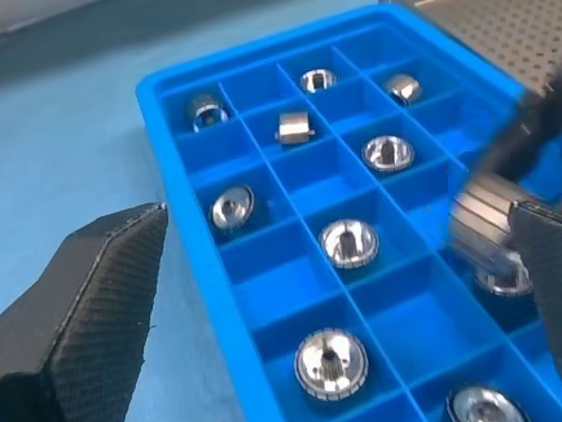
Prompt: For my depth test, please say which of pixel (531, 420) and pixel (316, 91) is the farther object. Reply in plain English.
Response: That's pixel (316, 91).

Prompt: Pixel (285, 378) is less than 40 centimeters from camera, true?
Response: Yes

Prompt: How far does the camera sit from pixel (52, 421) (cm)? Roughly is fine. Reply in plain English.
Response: It's roughly 6 centimeters from the lens.

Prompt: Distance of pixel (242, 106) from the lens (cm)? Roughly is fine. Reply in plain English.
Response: Pixel (242, 106) sits about 41 centimeters away.

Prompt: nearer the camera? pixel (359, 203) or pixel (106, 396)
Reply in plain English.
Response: It's pixel (106, 396).

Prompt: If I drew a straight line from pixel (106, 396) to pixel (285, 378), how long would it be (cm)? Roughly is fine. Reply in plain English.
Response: The distance is about 19 centimeters.

